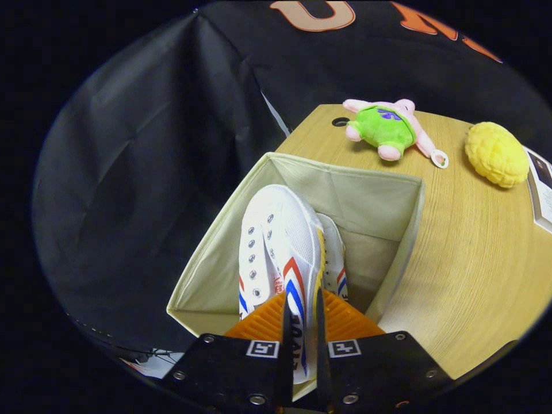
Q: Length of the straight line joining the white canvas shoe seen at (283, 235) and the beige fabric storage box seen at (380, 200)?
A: Close to 132 mm.
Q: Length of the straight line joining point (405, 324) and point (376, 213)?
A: Close to 215 mm.
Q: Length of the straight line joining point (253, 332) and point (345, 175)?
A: Close to 189 mm.
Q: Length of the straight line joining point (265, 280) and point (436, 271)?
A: Close to 278 mm.
